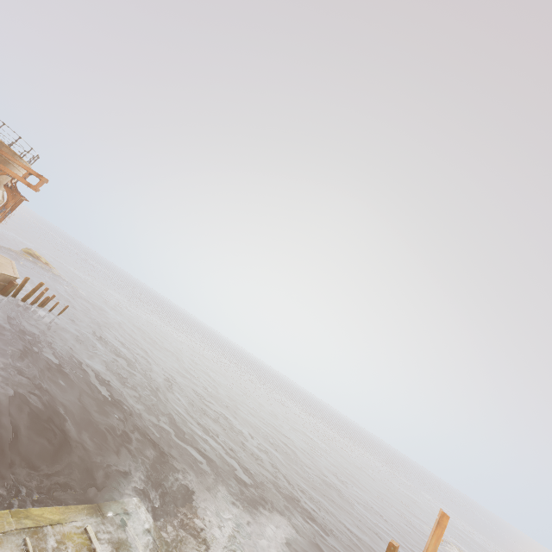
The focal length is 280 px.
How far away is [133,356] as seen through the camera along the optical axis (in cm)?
2966

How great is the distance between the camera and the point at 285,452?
31328 millimetres

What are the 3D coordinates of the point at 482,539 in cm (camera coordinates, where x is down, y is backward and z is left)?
(6474, -6781, -5075)

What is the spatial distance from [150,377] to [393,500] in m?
44.0

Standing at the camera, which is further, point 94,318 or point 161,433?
point 94,318

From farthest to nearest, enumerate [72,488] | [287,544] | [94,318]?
[94,318]
[287,544]
[72,488]

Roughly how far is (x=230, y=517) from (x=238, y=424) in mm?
16979

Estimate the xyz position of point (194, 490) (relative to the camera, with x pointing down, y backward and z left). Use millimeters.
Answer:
(10769, -13867, 4095)

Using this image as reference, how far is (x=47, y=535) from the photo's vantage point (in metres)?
6.69

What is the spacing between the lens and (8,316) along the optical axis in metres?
19.7

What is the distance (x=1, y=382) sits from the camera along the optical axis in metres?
12.5

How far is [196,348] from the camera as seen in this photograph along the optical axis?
7562 centimetres

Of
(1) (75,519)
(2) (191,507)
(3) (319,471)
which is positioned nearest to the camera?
(1) (75,519)

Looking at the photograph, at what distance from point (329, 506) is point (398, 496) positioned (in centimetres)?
3849

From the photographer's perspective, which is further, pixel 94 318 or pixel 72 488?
pixel 94 318

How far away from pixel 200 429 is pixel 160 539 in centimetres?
1379

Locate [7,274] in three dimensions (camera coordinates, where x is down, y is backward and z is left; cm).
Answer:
(-9, -1936, 1885)

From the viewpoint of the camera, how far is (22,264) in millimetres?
37594

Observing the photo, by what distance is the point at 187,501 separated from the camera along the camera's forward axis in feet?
41.8

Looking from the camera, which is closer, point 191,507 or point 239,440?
point 191,507

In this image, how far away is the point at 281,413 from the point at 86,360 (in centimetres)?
4638

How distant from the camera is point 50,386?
1462 cm

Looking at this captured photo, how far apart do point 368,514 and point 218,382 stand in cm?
2741
